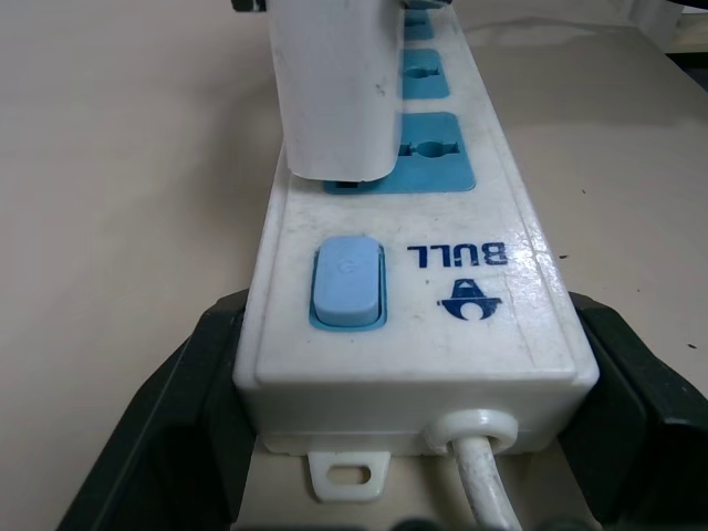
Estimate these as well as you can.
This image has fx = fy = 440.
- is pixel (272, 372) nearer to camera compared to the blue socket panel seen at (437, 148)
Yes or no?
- yes
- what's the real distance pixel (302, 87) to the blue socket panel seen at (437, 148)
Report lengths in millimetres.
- approx. 43 millimetres
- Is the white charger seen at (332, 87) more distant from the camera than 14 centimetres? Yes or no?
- no
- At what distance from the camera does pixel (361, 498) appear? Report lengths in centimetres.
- approx. 8.1 centimetres
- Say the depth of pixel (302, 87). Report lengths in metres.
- approx. 0.075 metres
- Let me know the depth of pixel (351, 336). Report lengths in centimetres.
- approx. 7.0 centimetres
